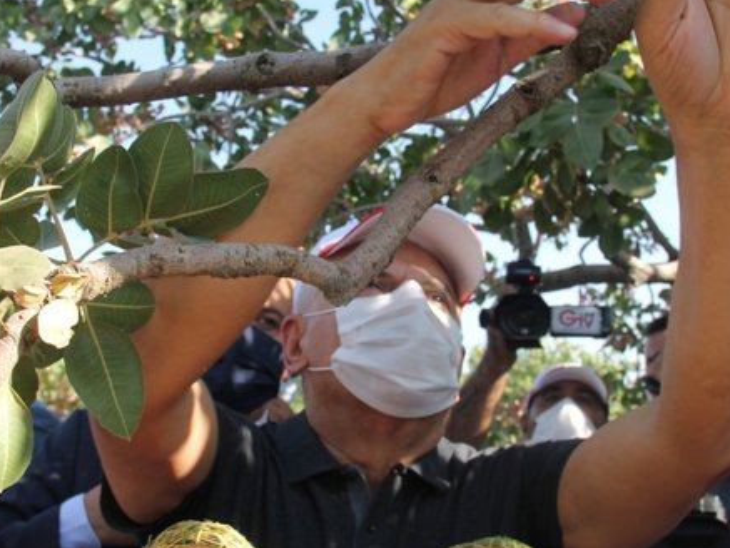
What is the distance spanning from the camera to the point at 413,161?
5.11 metres

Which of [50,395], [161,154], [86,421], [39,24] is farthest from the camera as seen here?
[50,395]

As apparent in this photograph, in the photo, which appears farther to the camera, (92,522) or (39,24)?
(39,24)

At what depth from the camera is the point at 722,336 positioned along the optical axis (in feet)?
5.98

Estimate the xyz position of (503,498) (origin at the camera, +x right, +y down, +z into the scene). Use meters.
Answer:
(0.24, 0.39, 2.20)

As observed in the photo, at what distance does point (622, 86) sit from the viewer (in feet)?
11.4

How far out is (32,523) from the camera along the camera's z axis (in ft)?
8.43

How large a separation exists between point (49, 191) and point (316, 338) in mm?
1215

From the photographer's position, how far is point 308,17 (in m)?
5.46

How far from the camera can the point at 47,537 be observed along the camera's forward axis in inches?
99.3

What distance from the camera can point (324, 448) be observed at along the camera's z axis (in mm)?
2241

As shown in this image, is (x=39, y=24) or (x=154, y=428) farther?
(x=39, y=24)

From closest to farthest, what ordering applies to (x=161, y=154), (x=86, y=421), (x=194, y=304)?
(x=161, y=154)
(x=194, y=304)
(x=86, y=421)

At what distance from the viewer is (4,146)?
47.6 inches

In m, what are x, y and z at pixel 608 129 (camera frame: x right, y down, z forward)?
(0.69, -0.41, 3.62)

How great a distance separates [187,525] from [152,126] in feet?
1.72

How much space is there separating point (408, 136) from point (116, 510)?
346 centimetres

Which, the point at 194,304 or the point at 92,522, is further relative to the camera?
the point at 92,522

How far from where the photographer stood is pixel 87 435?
9.46 ft

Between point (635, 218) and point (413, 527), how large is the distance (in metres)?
2.35

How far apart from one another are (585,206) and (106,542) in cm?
205

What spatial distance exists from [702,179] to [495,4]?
0.39m

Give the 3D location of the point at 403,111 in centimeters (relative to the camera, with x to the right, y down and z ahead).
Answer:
(5, -22, 173)
